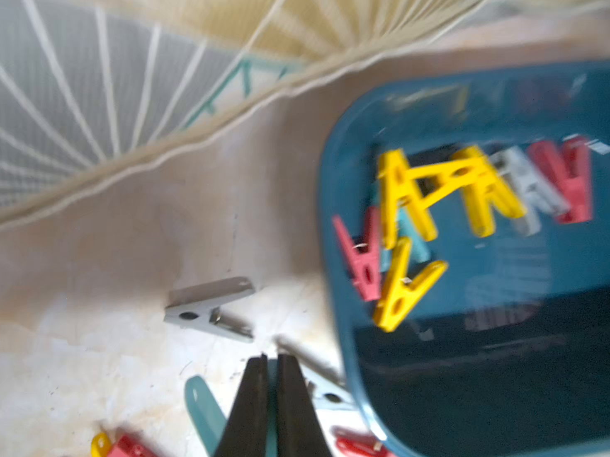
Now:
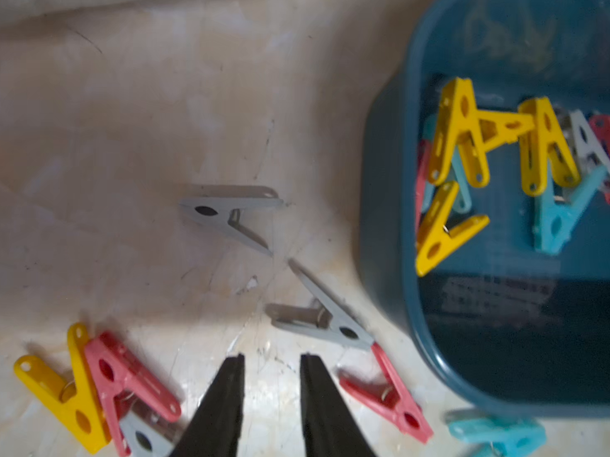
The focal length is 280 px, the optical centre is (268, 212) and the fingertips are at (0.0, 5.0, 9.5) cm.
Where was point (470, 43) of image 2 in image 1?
[391, 120]
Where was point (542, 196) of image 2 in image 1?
[494, 232]
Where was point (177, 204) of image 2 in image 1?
[165, 311]
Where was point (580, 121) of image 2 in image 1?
[516, 155]
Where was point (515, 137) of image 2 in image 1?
[453, 188]
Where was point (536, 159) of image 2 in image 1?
[476, 206]
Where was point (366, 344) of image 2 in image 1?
[351, 405]
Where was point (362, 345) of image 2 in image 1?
[348, 407]
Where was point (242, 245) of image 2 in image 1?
[226, 337]
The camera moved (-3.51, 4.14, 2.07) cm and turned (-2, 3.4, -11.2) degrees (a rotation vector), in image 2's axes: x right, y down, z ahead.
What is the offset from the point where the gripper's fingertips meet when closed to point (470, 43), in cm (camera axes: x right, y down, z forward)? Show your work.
Match in image 1: (391, 120)
Lens distortion: small
With the camera's turn undone = (391, 120) rotated by (2, -3.4, 11.2) degrees = (389, 135)
Disparity in y = 135 − 43 = 92 px
Pixels from centre = 135 − 212 = -77 px
Depth = (focal length × move down − pixels from centre × move ahead) / disparity = (280 × 4.14 − (-77) × 2.07) / 92 = (1159.2 − (-159.39)) / 92 = 1318.59 / 92 = 14.3 cm
Right of the camera ≈ 10.3 cm
Down from the camera ≈ -8.2 cm
Offset = (right, down, depth) − fingertips = (10.3, -8.2, 14.3) − (0.0, 5.0, 9.5) = (10.3, -13.2, 4.8) cm
Would the fingertips close on that exact spot? no
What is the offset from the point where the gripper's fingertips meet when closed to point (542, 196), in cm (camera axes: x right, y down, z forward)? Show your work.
Match in image 1: (494, 232)
Lens distortion: small
With the camera's turn undone = (494, 232) rotated by (2, -3.4, 11.2) degrees = (460, 261)
Disparity in x = 460 − 542 = -82 px
Pixels from centre = 460 − 268 = 192 px
Depth = (focal length × move right − pixels from centre × move ahead) / disparity = (280 × (-3.51) − 192 × 2.07) / (-82) = (-982.8 − 397.44) / (-82) = -1380.24 / (-82) = 16.8 cm
Right of the camera = (x − centre x) × depth / focal length = (542 − 268) × 16.8 / 280 = 16.4 cm
Down from the camera = (y − centre y) × depth / focal length = (196 − 212) × 16.8 / 280 = -1.0 cm
Offset = (right, down, depth) − fingertips = (16.4, -1.0, 16.8) − (0.0, 5.0, 9.5) = (16.4, -6.0, 7.3) cm
Would the fingertips close on that exact spot? no
